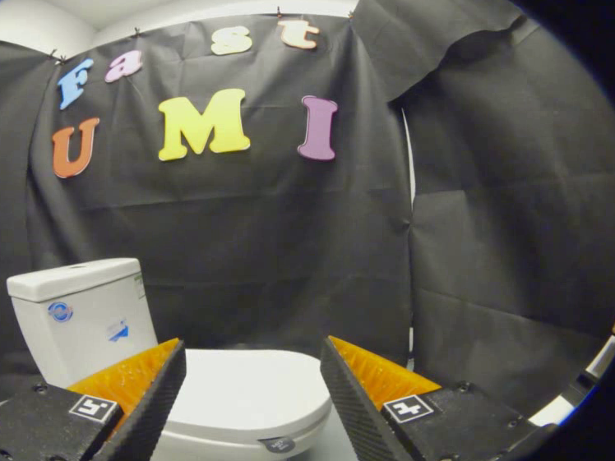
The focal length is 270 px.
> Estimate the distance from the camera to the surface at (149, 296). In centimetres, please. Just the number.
94.7
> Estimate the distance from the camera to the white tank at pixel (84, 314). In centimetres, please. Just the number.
34.5
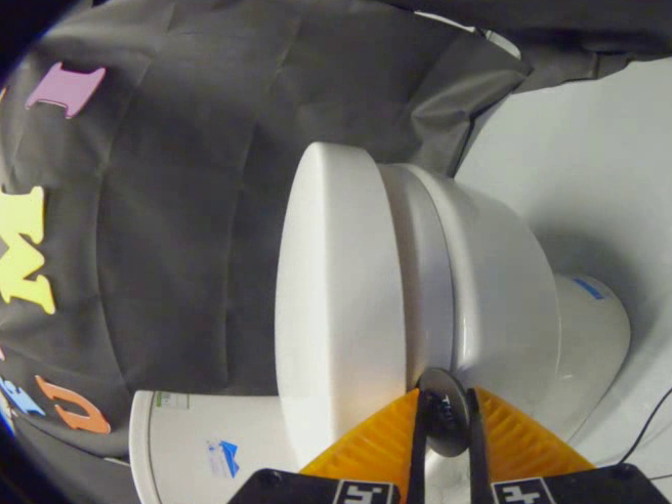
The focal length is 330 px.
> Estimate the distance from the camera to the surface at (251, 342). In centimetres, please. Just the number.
96.4
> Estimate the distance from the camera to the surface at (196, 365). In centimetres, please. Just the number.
92.2
